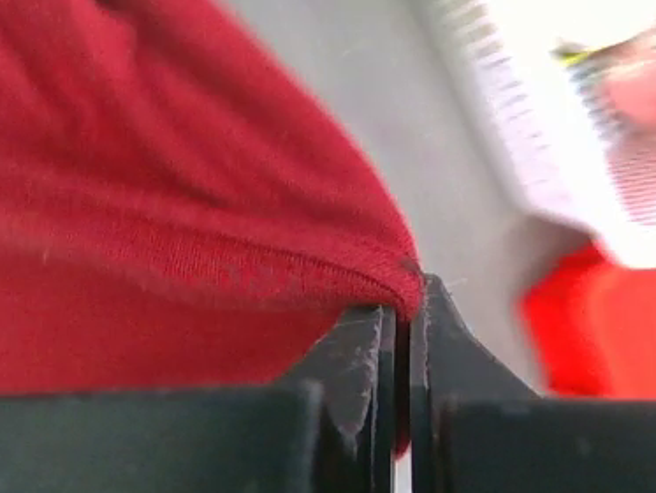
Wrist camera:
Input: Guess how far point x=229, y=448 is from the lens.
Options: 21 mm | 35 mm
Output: 35 mm
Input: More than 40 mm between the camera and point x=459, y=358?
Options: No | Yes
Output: Yes
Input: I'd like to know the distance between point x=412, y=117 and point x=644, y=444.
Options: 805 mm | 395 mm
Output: 395 mm
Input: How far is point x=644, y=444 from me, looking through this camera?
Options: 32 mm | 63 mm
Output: 32 mm
